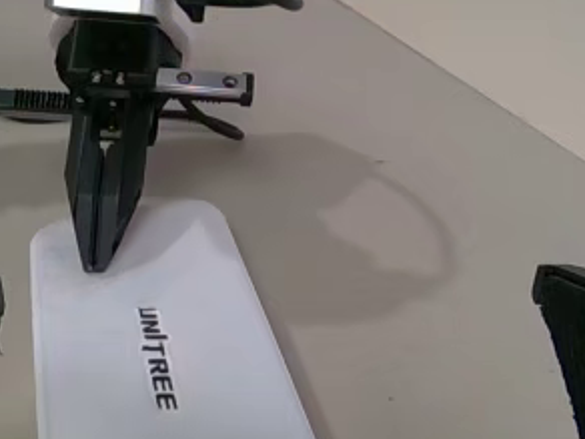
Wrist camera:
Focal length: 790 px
farther of point <327, 217> and point <31, 315> ... point <327, 217>
point <297, 215> z-depth ... 402 mm
point <419, 157> range from camera ... 463 mm
camera-to-point <109, 259> distance ... 328 mm
camera-to-point <173, 259> distance ... 343 mm
point <257, 257> observed depth ... 372 mm
range point <173, 259> to point <297, 215> ... 82 mm
